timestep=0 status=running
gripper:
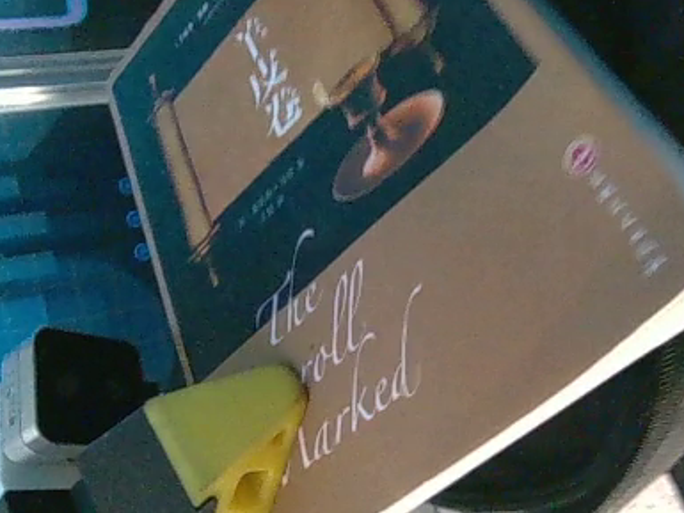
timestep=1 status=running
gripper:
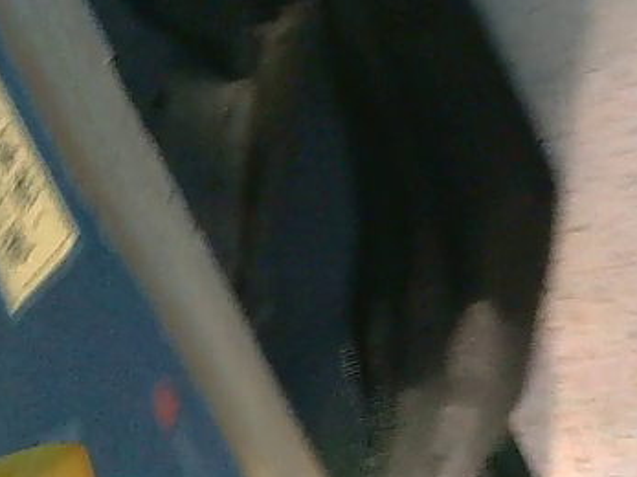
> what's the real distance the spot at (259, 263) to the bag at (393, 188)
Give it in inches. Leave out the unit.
7.0
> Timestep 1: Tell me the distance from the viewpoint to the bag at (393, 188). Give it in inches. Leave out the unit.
8.4
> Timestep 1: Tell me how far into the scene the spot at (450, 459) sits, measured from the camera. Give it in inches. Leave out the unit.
9.7
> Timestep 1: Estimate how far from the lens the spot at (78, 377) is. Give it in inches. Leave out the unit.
6.2
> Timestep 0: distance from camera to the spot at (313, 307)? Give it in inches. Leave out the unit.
7.2
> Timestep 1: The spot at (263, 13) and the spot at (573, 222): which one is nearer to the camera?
spot at (573, 222)
